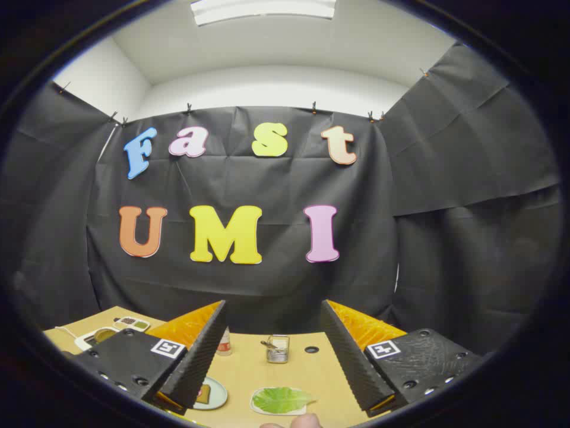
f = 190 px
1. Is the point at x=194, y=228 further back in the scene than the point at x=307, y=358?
yes
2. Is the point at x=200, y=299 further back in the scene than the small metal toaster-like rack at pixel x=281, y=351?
yes
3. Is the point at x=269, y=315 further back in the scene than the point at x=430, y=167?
yes
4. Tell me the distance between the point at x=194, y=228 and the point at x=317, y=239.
59.7 centimeters
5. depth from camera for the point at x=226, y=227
87.2 centimeters
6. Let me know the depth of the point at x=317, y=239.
88.1 centimeters
